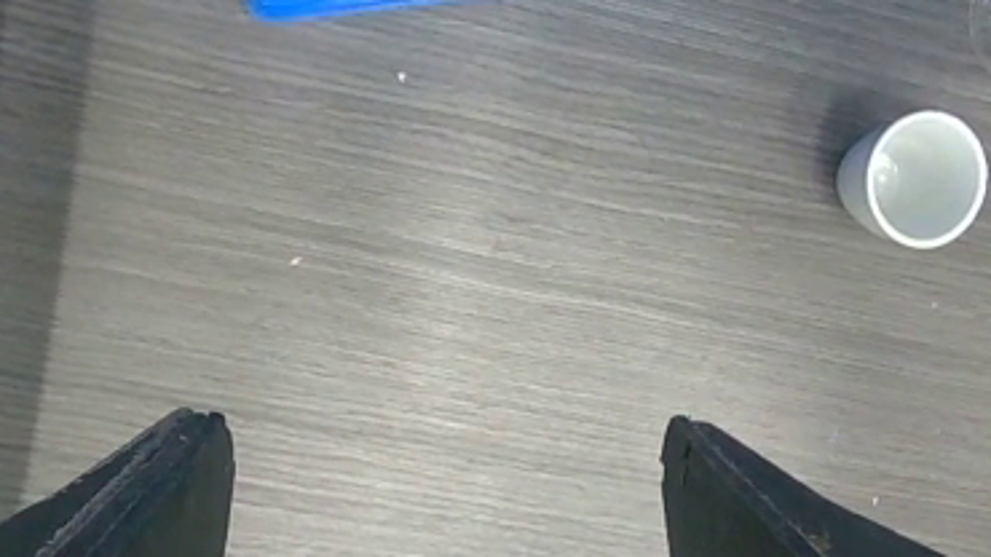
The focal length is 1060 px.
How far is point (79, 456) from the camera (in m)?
0.360
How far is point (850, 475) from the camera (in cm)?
40.2
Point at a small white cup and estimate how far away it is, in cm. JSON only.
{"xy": [914, 180], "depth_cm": 37.7}
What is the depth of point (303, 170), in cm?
36.1
